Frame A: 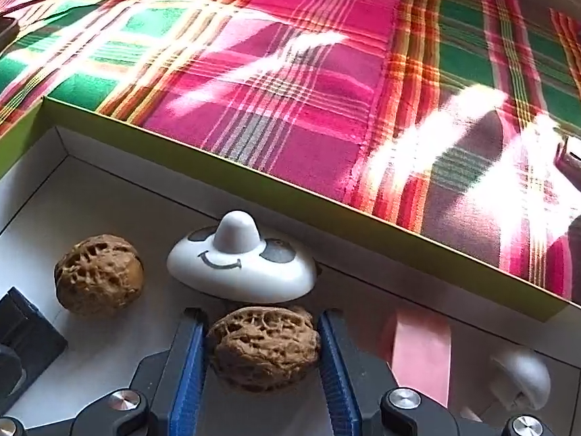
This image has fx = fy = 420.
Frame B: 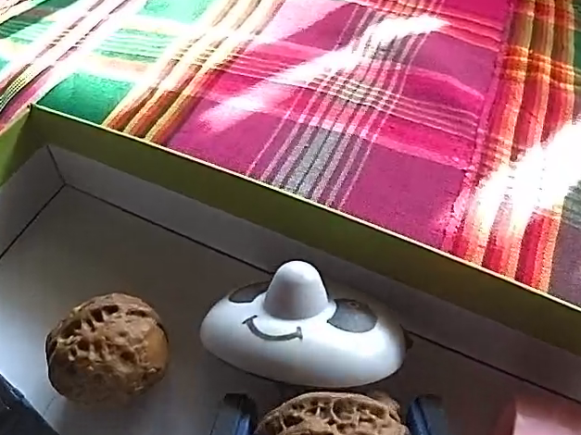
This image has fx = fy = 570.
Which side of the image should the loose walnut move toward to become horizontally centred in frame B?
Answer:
right
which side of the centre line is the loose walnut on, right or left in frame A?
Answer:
left
